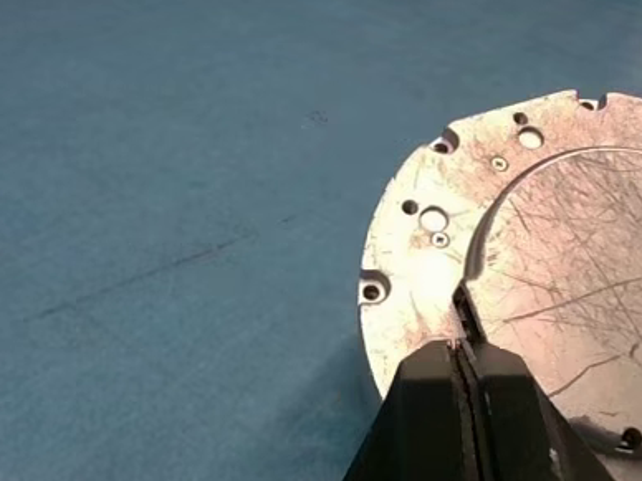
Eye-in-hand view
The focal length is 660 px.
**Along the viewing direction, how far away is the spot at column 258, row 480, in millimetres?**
About 126 millimetres from the camera.

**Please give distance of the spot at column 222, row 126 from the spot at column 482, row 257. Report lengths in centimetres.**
Around 15.0 centimetres, point to point.

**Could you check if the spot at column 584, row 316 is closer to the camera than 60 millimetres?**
No

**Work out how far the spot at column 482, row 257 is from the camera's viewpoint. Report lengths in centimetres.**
Around 10.9 centimetres.

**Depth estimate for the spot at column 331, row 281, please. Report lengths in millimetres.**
That's 177 millimetres.

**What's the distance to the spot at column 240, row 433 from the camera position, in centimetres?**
It's 13.4 centimetres away.

